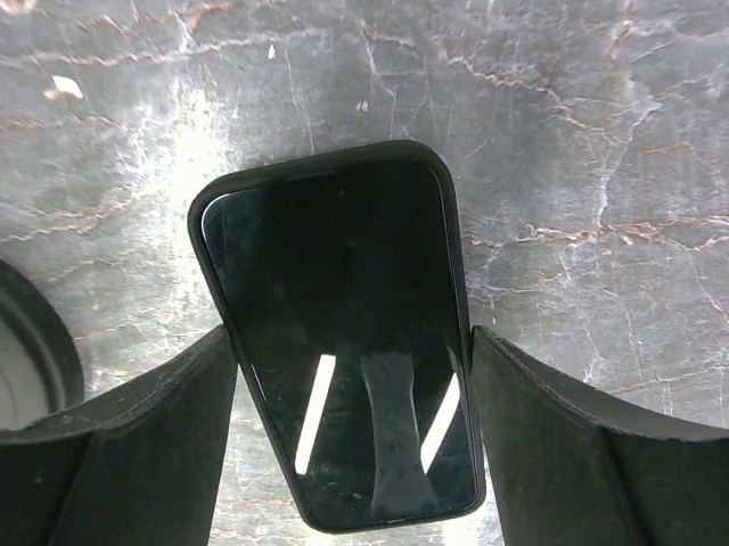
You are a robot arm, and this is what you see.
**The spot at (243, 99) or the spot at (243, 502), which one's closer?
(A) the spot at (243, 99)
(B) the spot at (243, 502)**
A

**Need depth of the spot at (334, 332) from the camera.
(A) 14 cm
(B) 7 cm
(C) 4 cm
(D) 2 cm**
A

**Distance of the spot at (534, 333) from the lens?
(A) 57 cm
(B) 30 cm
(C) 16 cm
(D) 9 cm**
C

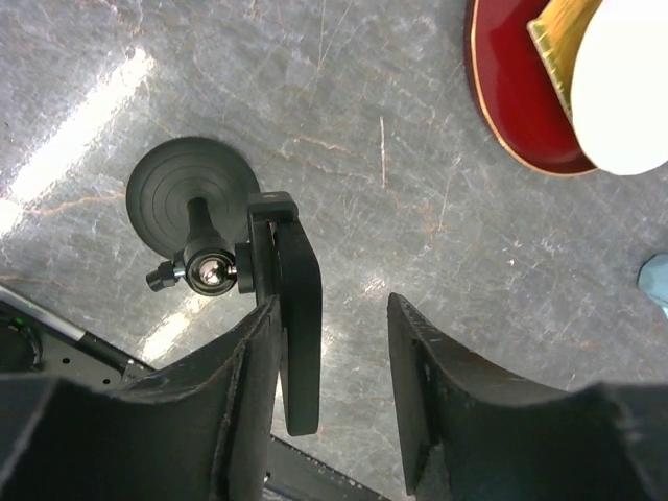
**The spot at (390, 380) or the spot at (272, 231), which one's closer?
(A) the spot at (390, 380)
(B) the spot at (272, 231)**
B

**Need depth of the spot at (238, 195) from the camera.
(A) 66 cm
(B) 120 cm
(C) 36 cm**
C

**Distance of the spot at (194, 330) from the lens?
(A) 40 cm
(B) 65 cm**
A

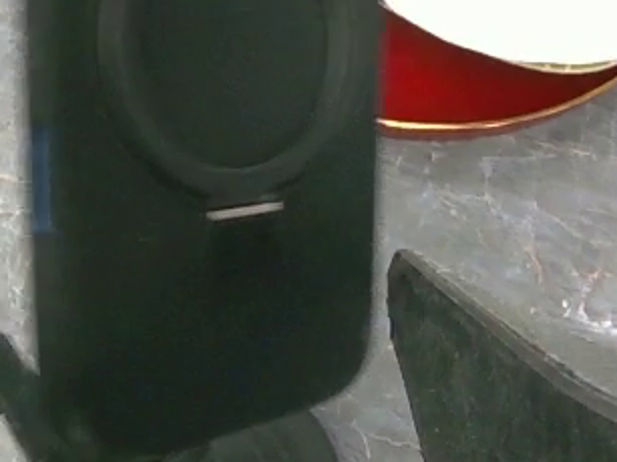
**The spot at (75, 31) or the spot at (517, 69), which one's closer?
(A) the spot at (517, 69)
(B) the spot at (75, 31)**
B

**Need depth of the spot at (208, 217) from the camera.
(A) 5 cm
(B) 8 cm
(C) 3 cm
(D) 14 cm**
D

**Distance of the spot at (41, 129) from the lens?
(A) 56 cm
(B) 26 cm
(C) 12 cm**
C

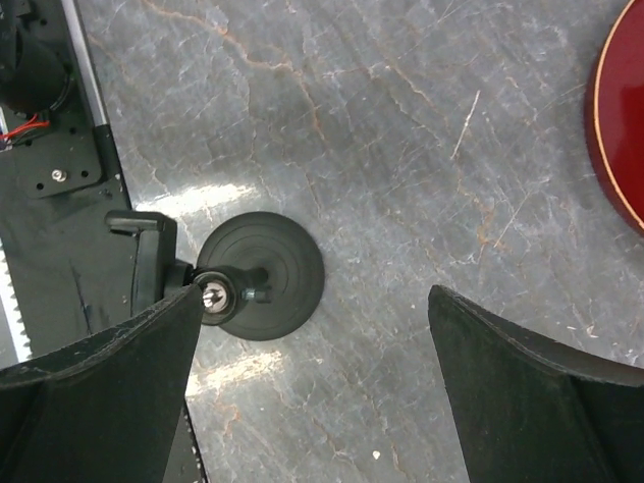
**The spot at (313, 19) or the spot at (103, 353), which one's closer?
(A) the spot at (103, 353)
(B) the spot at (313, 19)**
A

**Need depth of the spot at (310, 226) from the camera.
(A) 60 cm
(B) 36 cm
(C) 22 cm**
B

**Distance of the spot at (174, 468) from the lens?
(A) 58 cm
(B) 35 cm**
B

